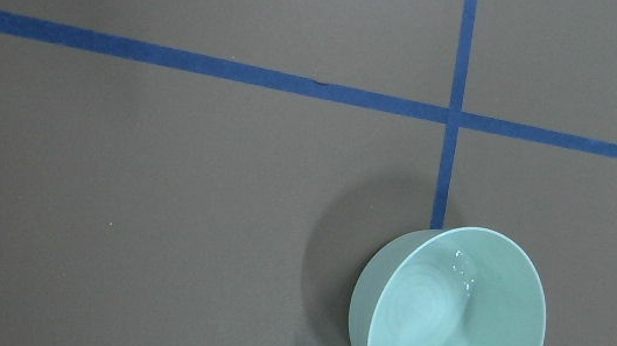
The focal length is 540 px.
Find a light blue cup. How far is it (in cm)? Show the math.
Position in the image: (447, 304)
Opposite edges: (349, 318), (545, 318)
Span in pixels = 545 − 349 = 196 px
True span ≈ 11.7 cm
Depth = focal length × true span ÷ span in pixels = 540 × 11.7 ÷ 196 = 32.2 cm
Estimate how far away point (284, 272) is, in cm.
30.5
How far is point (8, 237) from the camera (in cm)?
25.3
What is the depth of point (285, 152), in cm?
30.1
